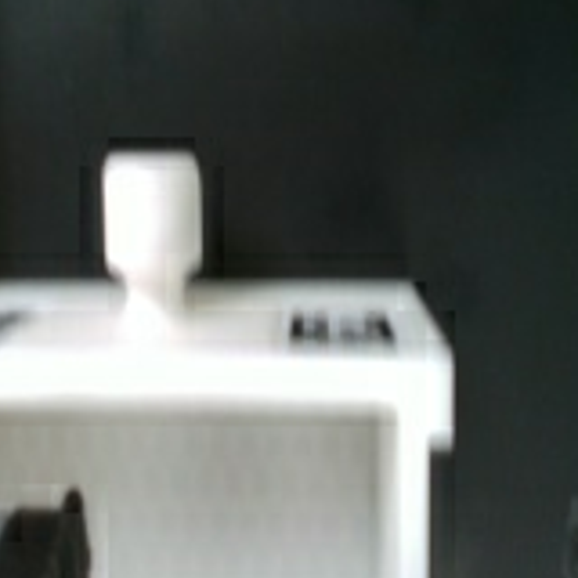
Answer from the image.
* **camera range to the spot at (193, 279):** 13.9 cm
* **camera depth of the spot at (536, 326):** 13.6 cm
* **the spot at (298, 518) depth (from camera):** 14.4 cm
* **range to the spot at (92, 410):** 14.4 cm
